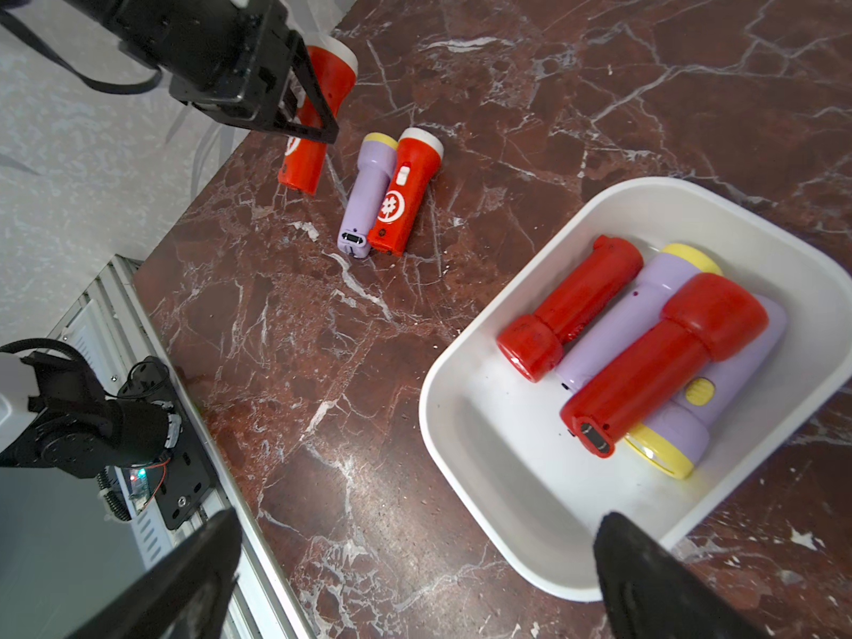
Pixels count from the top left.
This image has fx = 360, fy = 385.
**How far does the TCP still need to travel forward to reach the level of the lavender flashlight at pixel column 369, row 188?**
Close to 33.5 centimetres.

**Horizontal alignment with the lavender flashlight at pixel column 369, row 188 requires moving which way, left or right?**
For the lavender flashlight at pixel column 369, row 188, it's left.

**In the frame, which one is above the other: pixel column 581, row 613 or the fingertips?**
The fingertips appear above pixel column 581, row 613 in the frame.

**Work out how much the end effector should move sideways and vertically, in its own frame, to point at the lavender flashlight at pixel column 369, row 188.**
The gripper should go 5.0 centimetres left and 3.6 centimetres up.

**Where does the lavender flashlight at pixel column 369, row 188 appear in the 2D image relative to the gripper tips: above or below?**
The lavender flashlight at pixel column 369, row 188 appears above the gripper tips in the 2D image.

